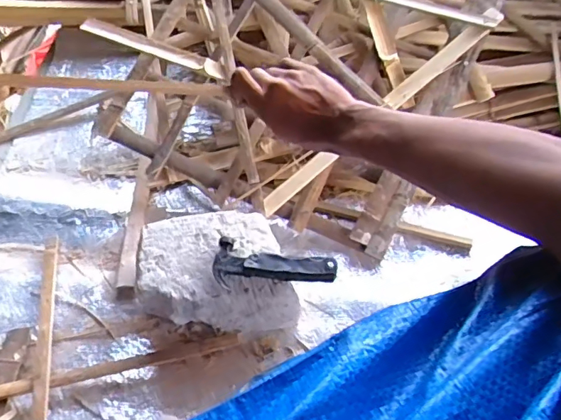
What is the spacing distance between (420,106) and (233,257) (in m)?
0.387

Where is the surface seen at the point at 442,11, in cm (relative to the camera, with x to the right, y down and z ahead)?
(26.7, -32.8, 82.4)

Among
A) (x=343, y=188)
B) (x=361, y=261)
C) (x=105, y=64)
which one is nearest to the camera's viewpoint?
(x=361, y=261)

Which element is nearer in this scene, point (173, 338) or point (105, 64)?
point (173, 338)

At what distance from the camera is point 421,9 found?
2.706ft

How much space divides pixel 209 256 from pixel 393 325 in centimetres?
40.5

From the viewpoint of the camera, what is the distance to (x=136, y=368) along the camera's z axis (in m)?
0.664

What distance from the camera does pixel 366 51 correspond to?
828mm

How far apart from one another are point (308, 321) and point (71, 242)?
401 millimetres

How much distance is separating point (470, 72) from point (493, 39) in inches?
10.45

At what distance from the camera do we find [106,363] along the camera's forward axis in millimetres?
662

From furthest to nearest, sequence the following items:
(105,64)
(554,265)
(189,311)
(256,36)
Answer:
(105,64) > (256,36) > (189,311) > (554,265)

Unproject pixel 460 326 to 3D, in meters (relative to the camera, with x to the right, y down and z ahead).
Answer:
(0.108, 0.070, 0.298)

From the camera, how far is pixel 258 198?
0.748m

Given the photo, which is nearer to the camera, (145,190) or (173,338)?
(173,338)

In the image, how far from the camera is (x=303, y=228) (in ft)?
2.479

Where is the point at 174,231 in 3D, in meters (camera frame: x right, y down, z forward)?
(-0.147, 0.030, 0.692)

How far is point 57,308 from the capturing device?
718mm

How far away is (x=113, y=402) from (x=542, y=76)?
882 millimetres

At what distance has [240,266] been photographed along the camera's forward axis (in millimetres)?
628

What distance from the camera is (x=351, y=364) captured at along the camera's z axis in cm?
27.1

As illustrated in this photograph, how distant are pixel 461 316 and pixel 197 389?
0.434 metres

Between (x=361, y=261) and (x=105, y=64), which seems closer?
(x=361, y=261)
